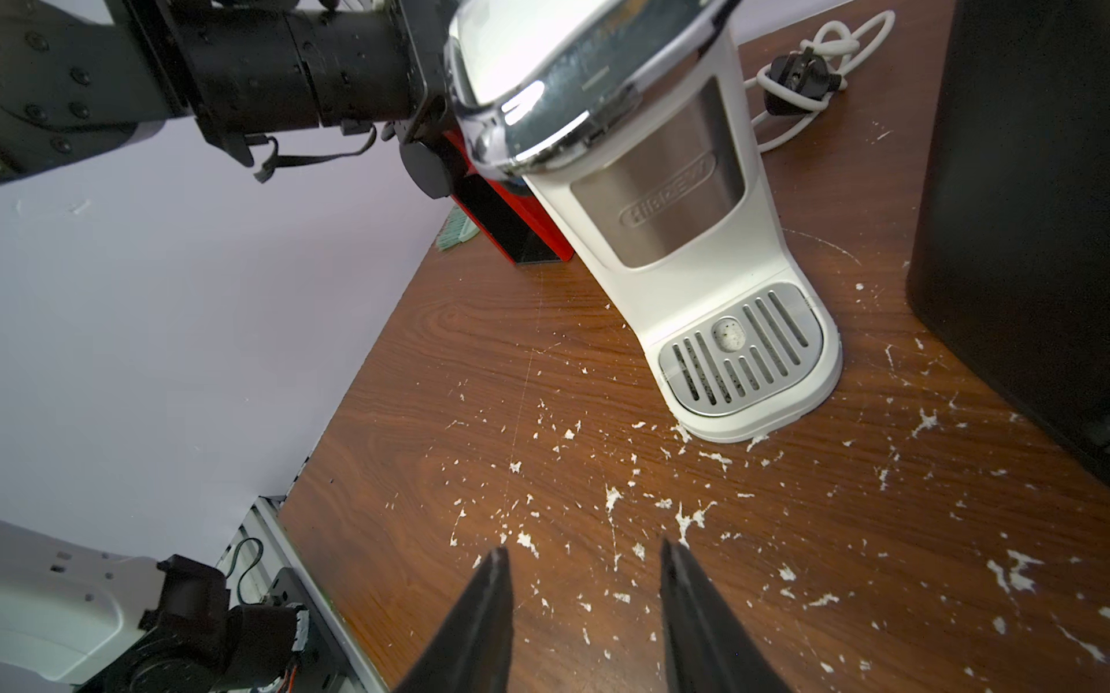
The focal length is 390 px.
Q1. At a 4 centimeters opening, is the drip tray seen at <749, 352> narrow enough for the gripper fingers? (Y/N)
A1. N

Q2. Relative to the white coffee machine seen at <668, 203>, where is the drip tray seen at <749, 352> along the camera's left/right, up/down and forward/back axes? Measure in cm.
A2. 7.0 centimeters right / 6.6 centimeters down / 7.0 centimeters forward

